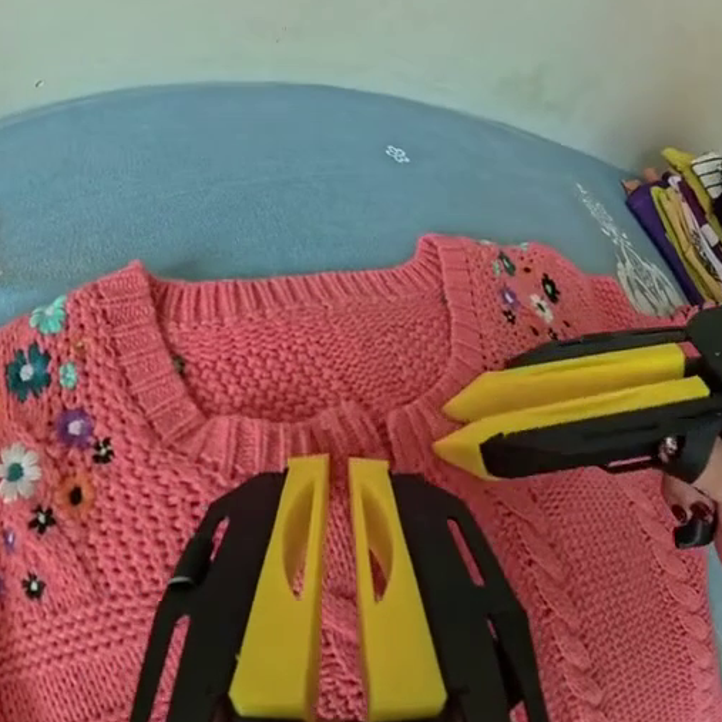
How far off is the spot at 321,147 from whoever took this picture? Tell me briefly.
Around 33.1 cm.
ok so the pink knitted sweater located at 76,577 and the spot at 113,473, which one is further away from the camera in this shot
Answer in a sentence.
The spot at 113,473 is deeper.
Estimate the camera's range to the spot at 660,560. Tell me briefly.
24.5 cm or so.
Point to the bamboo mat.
There isn't a bamboo mat in this view.
